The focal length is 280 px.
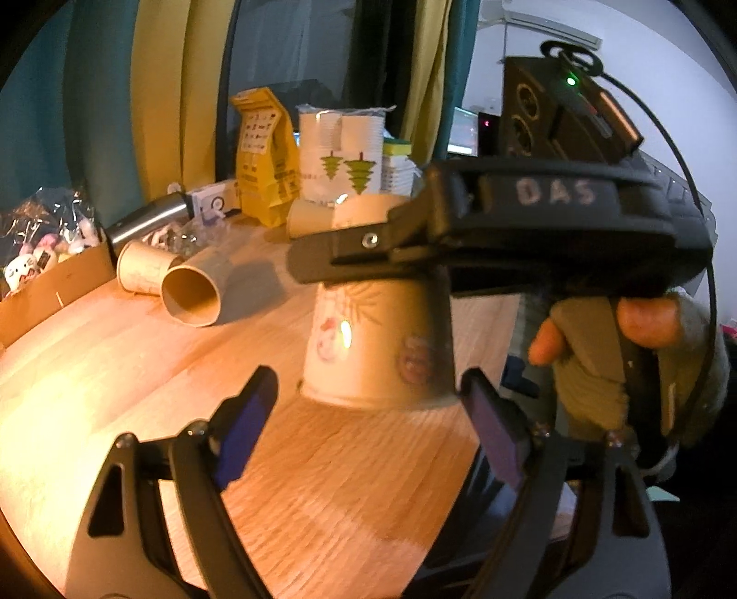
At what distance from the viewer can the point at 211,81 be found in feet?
1.130

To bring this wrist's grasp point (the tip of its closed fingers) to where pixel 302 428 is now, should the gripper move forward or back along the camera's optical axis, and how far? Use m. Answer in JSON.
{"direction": "forward", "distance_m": 0.064}

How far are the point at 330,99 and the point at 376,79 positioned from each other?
0.794 feet

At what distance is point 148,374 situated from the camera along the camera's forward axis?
0.202 m

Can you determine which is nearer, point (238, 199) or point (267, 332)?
point (267, 332)

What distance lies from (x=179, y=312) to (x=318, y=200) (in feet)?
0.969

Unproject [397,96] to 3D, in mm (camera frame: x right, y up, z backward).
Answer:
(141, 878, -1002)

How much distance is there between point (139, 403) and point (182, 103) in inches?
18.67

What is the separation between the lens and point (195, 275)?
29.2cm

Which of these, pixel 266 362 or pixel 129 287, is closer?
pixel 266 362

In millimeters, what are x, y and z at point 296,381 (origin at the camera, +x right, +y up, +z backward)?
(-60, -72, -231)

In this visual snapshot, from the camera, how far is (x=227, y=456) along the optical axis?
67mm

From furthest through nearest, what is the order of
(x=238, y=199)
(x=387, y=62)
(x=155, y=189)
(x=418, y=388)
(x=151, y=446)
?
1. (x=387, y=62)
2. (x=238, y=199)
3. (x=155, y=189)
4. (x=418, y=388)
5. (x=151, y=446)

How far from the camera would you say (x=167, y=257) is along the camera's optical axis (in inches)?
10.97

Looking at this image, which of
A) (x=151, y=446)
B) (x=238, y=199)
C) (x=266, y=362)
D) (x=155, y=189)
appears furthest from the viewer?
(x=238, y=199)

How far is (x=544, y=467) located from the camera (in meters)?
0.054

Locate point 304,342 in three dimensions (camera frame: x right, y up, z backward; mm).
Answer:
(-61, -44, -272)

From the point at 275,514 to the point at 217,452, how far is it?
0.391 feet

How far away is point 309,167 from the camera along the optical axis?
0.433 meters

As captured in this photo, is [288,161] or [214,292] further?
[288,161]

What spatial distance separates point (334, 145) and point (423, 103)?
0.906 meters

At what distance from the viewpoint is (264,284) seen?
13.68 inches

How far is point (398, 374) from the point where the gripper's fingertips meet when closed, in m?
0.036

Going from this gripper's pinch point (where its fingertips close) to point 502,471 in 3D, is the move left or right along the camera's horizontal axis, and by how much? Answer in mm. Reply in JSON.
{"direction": "right", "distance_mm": 44}

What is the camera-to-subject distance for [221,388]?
0.693ft

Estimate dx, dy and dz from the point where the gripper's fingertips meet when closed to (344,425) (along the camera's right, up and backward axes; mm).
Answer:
(-16, -64, -71)

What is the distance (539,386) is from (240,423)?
1.410m
